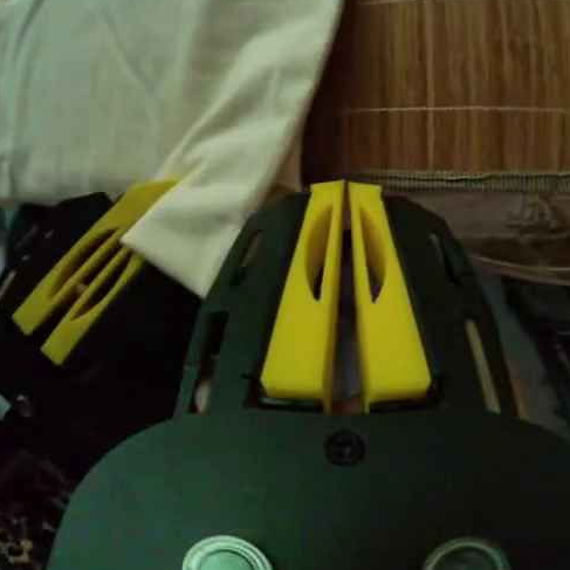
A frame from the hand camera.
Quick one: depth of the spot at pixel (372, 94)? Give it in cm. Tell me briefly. The depth of the spot at pixel (372, 94) is 16.6 centimetres.
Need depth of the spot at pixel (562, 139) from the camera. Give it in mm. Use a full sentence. Relative to the camera, the spot at pixel (562, 139) sits at a depth of 124 millimetres.
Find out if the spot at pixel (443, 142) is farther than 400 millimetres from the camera No
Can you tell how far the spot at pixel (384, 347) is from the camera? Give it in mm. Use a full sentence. Seen from the camera, the spot at pixel (384, 347) lies at a depth of 70 millimetres.
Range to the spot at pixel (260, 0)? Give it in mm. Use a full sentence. From where the picture was taken, the spot at pixel (260, 0) is about 159 millimetres away.
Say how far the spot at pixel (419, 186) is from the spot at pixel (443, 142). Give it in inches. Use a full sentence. As the crow flies, the spot at pixel (419, 186) to the spot at pixel (443, 142) is 1.2 inches.
